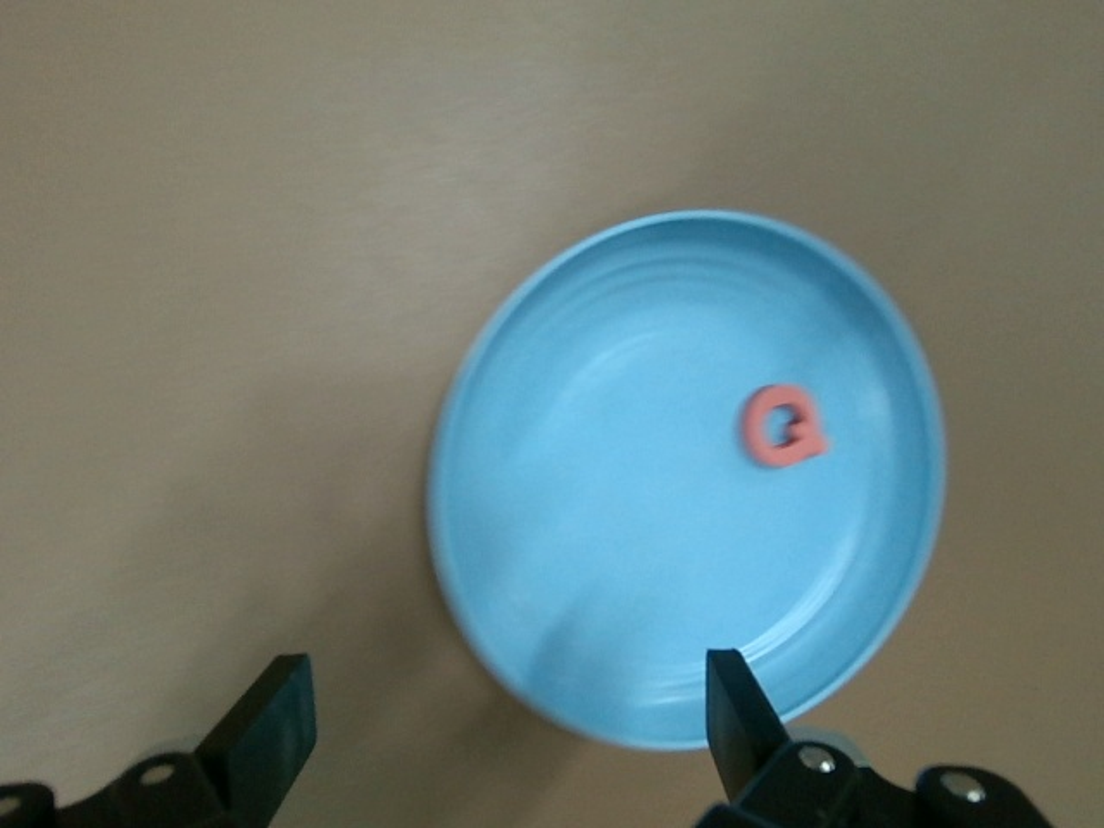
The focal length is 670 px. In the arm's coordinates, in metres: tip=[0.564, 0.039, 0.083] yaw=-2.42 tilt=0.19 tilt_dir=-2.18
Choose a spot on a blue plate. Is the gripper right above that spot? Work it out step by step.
Blue plate: pixel (623, 530)
Spot straight below the gripper: (484, 570)
Error right in the image: about 0.055 m
Error up in the image: about 0.009 m
Image right, in the arm's axes = (cos(yaw), sin(yaw)) = (cos(-2.42), sin(-2.42)) = (-0.751, -0.661)
Image up, in the arm's axes = (-sin(yaw), cos(yaw)) = (0.661, -0.751)
Move = error right * image right + error up * image up = 0.055 * (-0.751, -0.661) + 0.009 * (0.661, -0.751) = (-0.035, -0.043) m
Target = tip + move = (0.564, 0.039) + (-0.035, -0.043) = (0.529, -0.004) m
Distance to move = sqrt((-0.035)^2 + (-0.043)^2) = 0.055 m
Lined up (within 0.02 m)? 0.055 >= 0.02, so no
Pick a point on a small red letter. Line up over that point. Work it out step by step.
Small red letter: pixel (802, 444)
Spot straight below the gripper: (484, 570)
Error right in the image: about 0.126 m
Error up in the image: about 0.041 m
Image right, in the arm's axes = (cos(yaw), sin(yaw)) = (cos(-2.42), sin(-2.42)) = (-0.751, -0.661)
Image up, in the arm's axes = (-sin(yaw), cos(yaw)) = (0.661, -0.751)
Move = error right * image right + error up * image up = 0.126 * (-0.751, -0.661) + 0.041 * (0.661, -0.751) = (-0.068, -0.114) m
Target = tip + move = (0.564, 0.039) + (-0.068, -0.114) = (0.496, -0.075) m
Distance to move = sqrt((-0.068)^2 + (-0.114)^2) = 0.133 m
Lined up before the move (within 0.02 m)? 0.133 >= 0.02, so no
